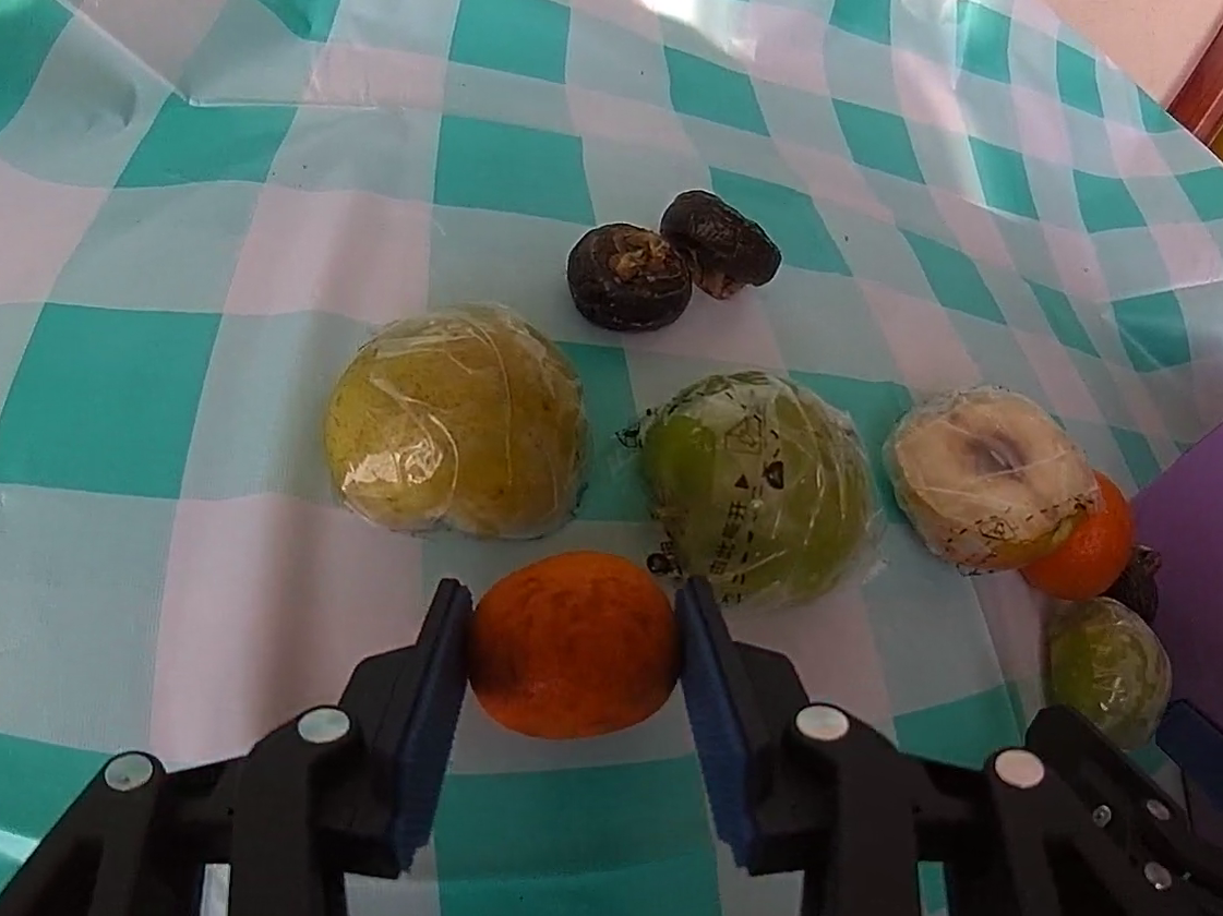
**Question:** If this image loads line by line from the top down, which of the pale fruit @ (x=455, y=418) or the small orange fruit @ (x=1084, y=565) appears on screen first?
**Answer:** the pale fruit

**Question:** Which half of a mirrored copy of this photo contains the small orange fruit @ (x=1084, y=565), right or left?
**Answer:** left

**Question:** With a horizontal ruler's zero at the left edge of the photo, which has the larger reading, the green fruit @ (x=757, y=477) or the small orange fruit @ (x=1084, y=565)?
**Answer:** the small orange fruit

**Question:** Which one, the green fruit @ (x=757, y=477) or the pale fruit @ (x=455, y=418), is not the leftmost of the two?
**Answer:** the green fruit

